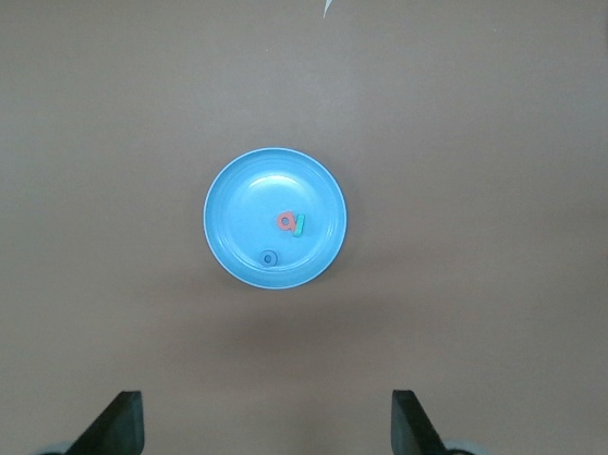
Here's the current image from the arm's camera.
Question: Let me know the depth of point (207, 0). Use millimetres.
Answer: 563mm

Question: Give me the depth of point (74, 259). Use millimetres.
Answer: 609mm

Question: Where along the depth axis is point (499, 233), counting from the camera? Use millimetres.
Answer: 619mm

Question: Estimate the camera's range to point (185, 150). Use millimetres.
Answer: 591mm

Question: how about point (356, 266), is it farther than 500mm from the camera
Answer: yes

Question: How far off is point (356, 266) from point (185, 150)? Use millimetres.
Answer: 295mm

